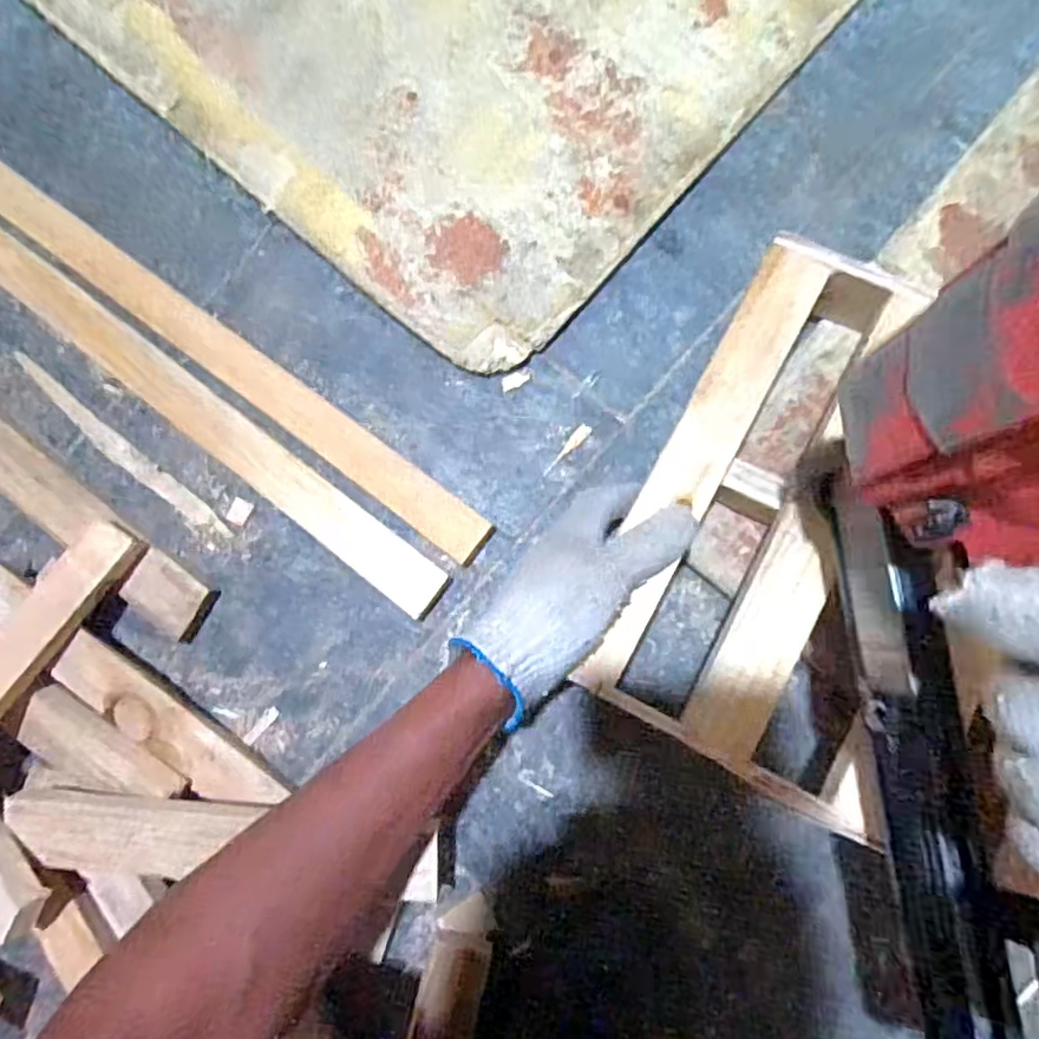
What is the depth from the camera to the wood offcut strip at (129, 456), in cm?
53.1
